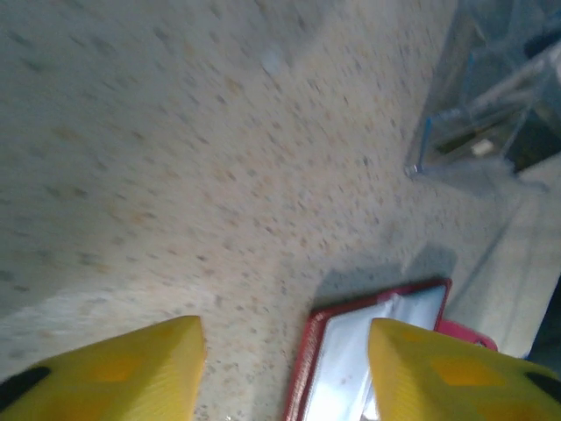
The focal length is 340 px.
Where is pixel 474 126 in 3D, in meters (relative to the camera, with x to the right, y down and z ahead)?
(0.103, -0.044, 0.180)

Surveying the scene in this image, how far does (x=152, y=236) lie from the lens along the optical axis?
11.5 cm

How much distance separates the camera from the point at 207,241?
0.129 metres

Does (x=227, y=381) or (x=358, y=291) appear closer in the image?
(x=227, y=381)

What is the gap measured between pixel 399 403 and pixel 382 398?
0.042ft

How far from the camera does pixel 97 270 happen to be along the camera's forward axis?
0.352 feet

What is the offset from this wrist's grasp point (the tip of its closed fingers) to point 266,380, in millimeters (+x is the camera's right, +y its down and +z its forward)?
(-8, 53, 81)

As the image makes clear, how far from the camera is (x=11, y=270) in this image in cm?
9.3

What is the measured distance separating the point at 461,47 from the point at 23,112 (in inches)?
8.37

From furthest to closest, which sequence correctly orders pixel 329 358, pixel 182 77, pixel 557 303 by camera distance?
pixel 557 303, pixel 329 358, pixel 182 77

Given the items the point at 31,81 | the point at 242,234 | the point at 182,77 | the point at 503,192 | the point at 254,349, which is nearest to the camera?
the point at 31,81

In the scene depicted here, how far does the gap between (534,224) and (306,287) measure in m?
0.351

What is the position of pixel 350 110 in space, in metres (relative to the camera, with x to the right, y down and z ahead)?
(0.032, -0.045, 0.155)

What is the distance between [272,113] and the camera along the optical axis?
0.130 meters

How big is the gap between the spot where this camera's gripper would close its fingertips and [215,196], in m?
0.057

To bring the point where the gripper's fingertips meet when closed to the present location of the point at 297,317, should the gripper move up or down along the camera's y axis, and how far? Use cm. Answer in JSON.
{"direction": "down", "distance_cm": 2.1}

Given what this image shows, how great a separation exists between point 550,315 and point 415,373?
729 millimetres

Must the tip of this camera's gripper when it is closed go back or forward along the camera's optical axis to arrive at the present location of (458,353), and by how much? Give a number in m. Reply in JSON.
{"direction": "back", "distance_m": 0.024}

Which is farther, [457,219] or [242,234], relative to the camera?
[457,219]

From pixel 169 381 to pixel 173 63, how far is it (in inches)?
3.43

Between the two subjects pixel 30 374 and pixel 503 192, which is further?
pixel 503 192

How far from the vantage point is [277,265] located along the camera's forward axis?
15.5 centimetres

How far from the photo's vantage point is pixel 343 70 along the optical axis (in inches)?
5.72

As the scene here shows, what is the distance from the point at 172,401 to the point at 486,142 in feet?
0.602

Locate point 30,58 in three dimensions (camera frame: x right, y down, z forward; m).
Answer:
(-0.062, -0.037, 0.083)

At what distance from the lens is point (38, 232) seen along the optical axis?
9.4 cm

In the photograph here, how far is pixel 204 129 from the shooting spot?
0.116m
